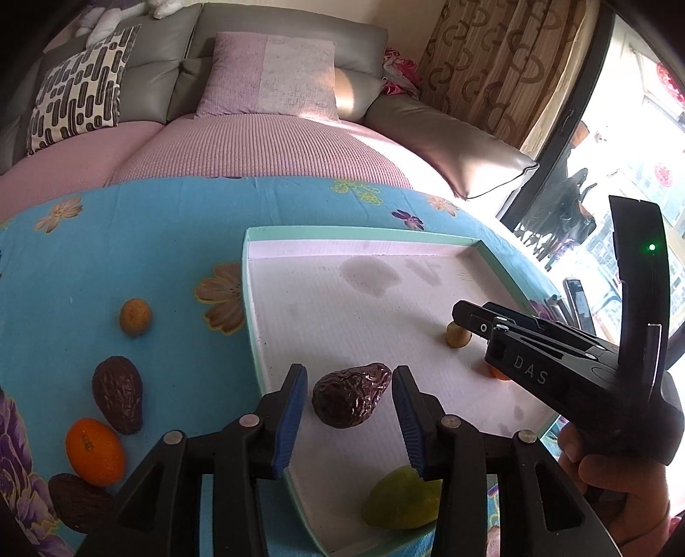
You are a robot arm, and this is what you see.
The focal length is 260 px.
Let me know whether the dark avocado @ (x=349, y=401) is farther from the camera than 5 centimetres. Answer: Yes
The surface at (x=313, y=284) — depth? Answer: 21.5 centimetres
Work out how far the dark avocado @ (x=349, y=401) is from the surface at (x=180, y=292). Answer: 15.0 centimetres
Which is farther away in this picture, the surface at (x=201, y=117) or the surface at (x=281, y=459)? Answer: The surface at (x=201, y=117)
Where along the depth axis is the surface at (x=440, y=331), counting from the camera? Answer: 22.5 centimetres
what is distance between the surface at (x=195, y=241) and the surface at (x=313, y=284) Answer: 12.2 centimetres
